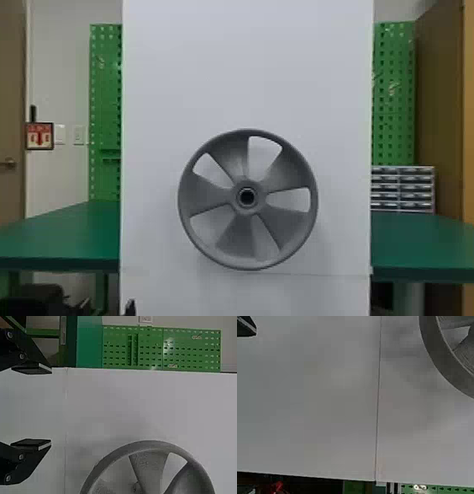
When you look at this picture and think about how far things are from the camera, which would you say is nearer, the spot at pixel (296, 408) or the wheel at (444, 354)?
The wheel at (444, 354)

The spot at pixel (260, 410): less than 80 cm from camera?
Yep

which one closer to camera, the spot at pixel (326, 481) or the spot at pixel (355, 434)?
The spot at pixel (355, 434)

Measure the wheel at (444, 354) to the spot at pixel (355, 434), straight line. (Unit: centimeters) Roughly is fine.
Approx. 22 cm

